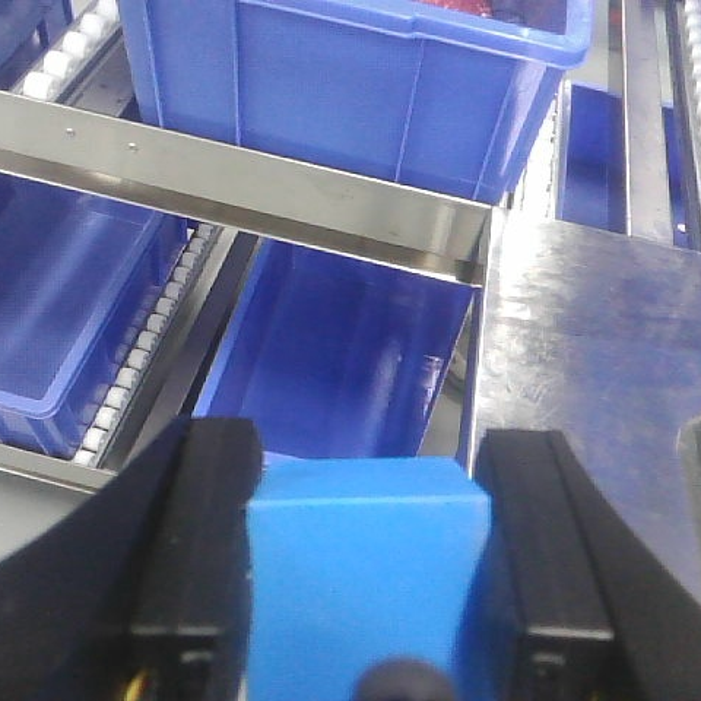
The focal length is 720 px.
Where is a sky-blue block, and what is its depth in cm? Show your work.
Pixel: (365, 579)
Edges: (368, 459), (368, 666)
Apparent span = 666 - 459 = 207 px
Actual span: about 2.8 cm
Distance from the camera = focal length * actual span / apparent span = 720 * 2.8 / 207 = 9.7 cm
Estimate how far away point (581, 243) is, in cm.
54.8
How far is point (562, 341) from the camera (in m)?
0.471
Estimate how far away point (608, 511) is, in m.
0.099
